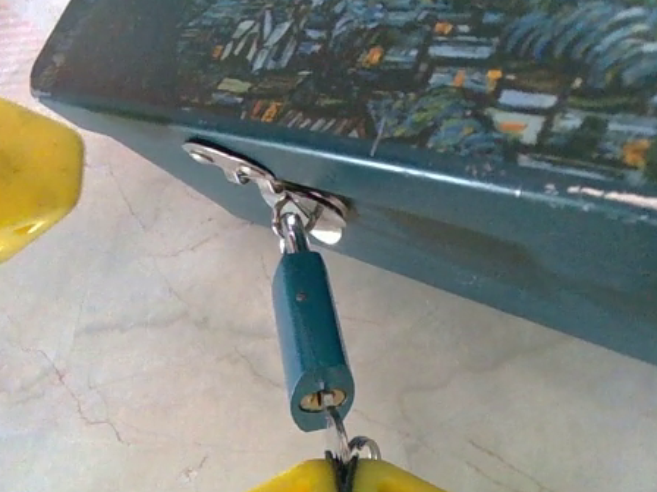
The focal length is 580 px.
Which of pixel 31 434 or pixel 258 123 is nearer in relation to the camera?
pixel 258 123

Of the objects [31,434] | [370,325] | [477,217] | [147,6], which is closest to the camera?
[477,217]

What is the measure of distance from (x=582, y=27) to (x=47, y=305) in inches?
9.72

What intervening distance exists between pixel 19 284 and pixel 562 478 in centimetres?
25.6

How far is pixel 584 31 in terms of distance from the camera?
63 mm

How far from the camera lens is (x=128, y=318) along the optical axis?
213mm

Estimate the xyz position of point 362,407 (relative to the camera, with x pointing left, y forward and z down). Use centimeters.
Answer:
(-0.9, 14.1, 4.0)

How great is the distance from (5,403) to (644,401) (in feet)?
0.785

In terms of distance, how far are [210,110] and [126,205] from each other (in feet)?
0.539

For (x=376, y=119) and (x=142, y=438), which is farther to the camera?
(x=142, y=438)

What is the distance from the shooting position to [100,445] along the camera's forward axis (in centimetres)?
19.2

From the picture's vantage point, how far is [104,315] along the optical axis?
22.3 centimetres

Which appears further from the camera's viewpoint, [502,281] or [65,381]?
[65,381]

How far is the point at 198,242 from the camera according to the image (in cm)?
20.8

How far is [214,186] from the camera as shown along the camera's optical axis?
149mm

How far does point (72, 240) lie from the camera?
0.863 ft

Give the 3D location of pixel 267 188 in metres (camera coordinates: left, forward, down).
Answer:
(0.011, 0.105, -0.010)

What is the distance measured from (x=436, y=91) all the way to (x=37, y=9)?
0.468 m

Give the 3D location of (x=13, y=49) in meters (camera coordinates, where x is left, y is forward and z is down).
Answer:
(0.233, 0.435, -0.146)

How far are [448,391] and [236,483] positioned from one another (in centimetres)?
6.5

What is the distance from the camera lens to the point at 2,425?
9.18 inches

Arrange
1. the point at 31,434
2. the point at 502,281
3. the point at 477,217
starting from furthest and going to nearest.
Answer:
the point at 31,434 → the point at 502,281 → the point at 477,217

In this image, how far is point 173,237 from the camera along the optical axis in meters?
0.218
